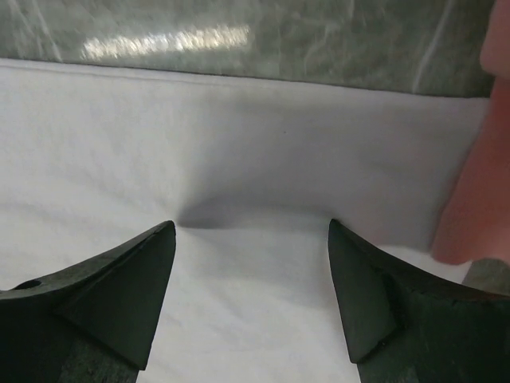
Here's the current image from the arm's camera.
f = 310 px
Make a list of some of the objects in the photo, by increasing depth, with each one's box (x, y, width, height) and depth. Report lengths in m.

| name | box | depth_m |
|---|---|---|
| pink cloth | [434, 0, 76, 264] | 0.127 |
| white cloth | [0, 60, 487, 323] | 0.144 |

